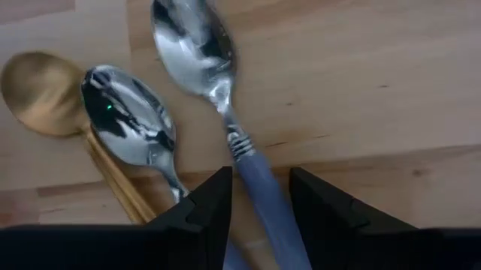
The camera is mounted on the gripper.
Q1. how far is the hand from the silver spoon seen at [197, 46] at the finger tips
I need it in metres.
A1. That's about 0.065 metres.

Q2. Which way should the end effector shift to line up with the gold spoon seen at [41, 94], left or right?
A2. I'd say left.

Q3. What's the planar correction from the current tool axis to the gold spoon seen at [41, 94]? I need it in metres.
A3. It's 0.101 metres left and 0.036 metres up in the gripper's frame.

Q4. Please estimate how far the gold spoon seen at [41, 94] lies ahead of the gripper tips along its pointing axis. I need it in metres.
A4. Approx. 0.012 metres.

